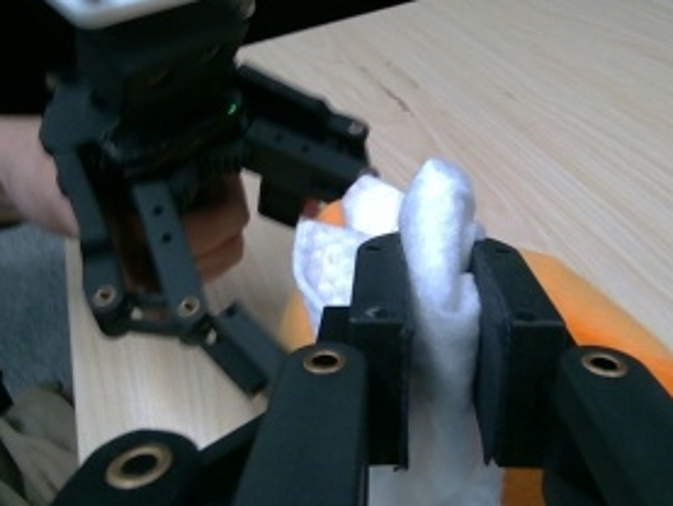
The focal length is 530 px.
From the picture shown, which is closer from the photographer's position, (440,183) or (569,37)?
(440,183)

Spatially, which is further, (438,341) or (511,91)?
(511,91)

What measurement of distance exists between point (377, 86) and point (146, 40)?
1.052ft

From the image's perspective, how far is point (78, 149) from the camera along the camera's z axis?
0.167m

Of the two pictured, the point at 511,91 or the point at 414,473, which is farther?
the point at 511,91

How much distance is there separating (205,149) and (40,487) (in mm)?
267

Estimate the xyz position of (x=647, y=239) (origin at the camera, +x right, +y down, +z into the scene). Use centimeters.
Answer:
(17.8, -0.7, 28.7)

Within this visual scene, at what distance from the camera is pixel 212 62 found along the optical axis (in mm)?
168

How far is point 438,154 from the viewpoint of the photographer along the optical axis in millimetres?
367

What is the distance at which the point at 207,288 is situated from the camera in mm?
306

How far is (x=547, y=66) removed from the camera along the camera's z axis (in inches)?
17.14

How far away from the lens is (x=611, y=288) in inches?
10.49

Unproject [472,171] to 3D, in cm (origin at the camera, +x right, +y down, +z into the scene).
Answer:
(9.2, -5.5, 34.8)

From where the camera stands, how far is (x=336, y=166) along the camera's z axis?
18.8cm

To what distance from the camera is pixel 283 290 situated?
297 millimetres

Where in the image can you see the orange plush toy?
(645, 349)

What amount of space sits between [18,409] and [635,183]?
1.547 feet

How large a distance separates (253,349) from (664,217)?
0.268 metres

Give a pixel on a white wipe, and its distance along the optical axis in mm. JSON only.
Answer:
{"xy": [438, 263], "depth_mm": 91}
